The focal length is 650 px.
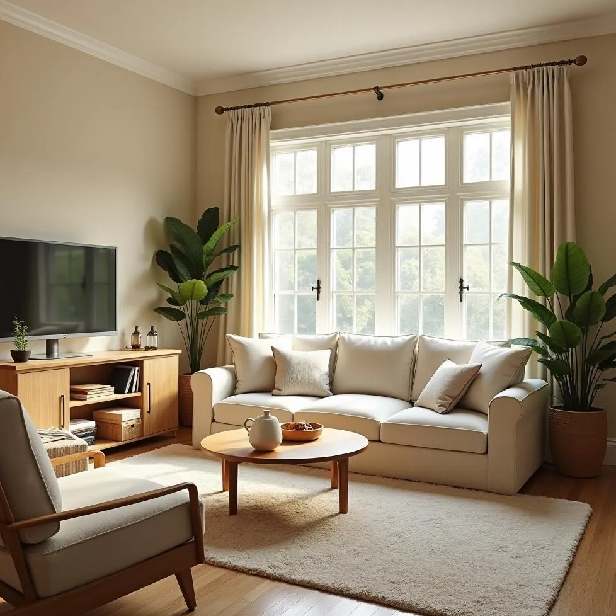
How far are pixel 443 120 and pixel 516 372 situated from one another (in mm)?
2102

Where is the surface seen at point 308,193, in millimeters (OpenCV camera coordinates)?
(3, -1023, 5746)

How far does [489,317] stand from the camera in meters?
5.01

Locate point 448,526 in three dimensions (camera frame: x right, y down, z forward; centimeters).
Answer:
(71, 111, 330)

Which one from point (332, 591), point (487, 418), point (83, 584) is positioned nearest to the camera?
point (83, 584)

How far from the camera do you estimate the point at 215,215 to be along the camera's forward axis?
228 inches

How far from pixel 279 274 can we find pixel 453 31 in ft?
8.08

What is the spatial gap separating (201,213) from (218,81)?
1238 mm

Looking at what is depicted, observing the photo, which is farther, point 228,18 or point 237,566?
point 228,18

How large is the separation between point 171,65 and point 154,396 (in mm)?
2855

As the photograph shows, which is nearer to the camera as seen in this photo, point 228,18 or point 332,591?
point 332,591

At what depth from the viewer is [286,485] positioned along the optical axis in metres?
4.00

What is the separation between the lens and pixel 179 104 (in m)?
6.01

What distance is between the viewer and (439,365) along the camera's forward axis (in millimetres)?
4637

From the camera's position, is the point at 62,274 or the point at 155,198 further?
the point at 155,198

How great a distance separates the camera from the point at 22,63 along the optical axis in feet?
14.9

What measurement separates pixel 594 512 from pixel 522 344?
46.0 inches

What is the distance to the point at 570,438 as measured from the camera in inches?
164

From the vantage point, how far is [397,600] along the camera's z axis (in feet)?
8.24

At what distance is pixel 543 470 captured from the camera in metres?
4.40

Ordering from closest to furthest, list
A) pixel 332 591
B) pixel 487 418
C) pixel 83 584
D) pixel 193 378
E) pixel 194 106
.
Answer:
pixel 83 584 → pixel 332 591 → pixel 487 418 → pixel 193 378 → pixel 194 106

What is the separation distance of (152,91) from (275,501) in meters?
3.81

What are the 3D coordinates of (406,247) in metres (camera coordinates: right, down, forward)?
(0.81, -0.49, 5.31)
